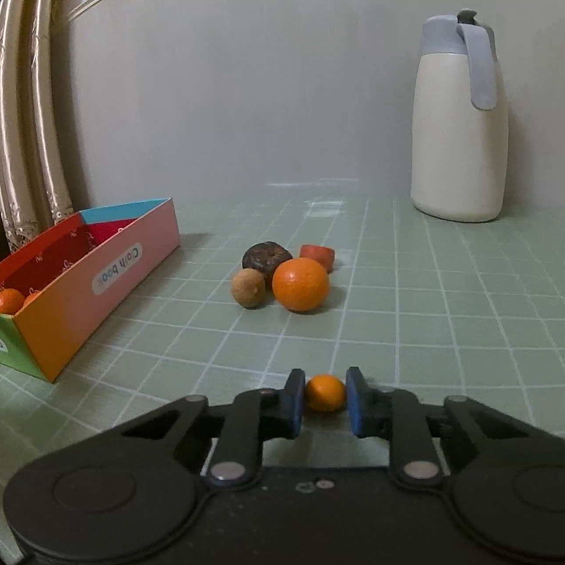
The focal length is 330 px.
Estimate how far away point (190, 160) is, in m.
0.534
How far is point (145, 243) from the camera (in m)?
0.285
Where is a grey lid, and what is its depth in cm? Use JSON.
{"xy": [442, 38], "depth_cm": 26.9}
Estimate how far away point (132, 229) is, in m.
0.261
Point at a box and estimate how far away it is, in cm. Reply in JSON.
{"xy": [65, 309], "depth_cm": 18.3}
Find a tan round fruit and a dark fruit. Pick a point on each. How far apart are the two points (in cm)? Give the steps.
Tan round fruit: at (247, 288), depth ≈ 22.7 cm
Dark fruit: at (266, 257), depth ≈ 25.4 cm
Offset in the image plane ≈ 2.6 cm
Depth offset = 25.4 - 22.7 = 2.7 cm
Straight-line distance = sqrt(offset in the image plane^2 + depth offset^2) = sqrt(2.6^2 + 2.7^2) = 3.7 cm
